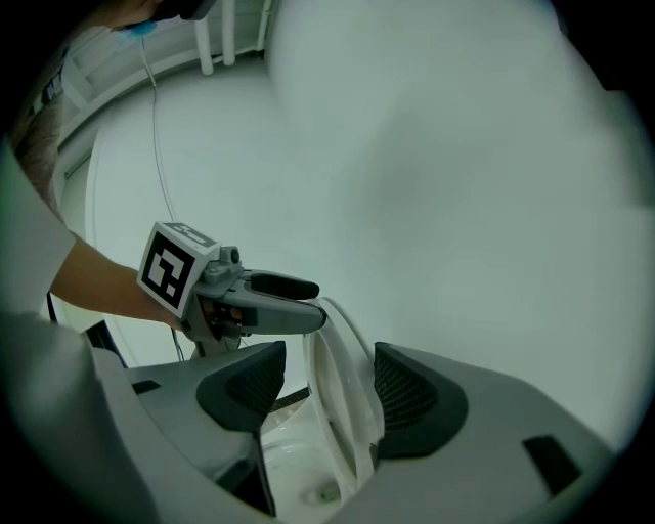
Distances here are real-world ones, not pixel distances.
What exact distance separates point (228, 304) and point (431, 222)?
1.244 ft

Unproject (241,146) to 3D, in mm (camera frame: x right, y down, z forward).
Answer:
(-509, -673, 709)

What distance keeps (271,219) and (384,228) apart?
0.597 m

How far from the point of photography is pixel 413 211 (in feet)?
1.074

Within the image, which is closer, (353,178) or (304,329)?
(304,329)

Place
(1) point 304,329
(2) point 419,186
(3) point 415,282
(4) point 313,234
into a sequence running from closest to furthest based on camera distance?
1. (1) point 304,329
2. (2) point 419,186
3. (3) point 415,282
4. (4) point 313,234

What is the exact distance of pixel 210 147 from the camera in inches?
25.35

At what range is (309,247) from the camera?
86.1cm

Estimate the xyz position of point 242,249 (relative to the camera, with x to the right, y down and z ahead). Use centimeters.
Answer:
(-44.2, -6.5, 73.2)

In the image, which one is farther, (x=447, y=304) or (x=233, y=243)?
(x=233, y=243)

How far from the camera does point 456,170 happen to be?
20.3 cm

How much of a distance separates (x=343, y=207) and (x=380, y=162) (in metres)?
0.267

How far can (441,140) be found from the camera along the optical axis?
201 mm

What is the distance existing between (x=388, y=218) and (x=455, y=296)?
26.5 cm

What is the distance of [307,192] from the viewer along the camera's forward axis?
856 mm

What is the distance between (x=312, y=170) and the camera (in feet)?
2.398

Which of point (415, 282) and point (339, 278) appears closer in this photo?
point (415, 282)

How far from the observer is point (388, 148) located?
1.030ft

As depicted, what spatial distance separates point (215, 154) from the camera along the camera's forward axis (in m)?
0.659

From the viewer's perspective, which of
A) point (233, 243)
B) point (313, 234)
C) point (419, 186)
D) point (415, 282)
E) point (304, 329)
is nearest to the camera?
point (304, 329)

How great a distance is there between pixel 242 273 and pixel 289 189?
2.554ft

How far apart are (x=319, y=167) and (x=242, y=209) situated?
1.482 feet

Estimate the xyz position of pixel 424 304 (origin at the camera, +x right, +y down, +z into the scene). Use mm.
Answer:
(269, 120, 385)
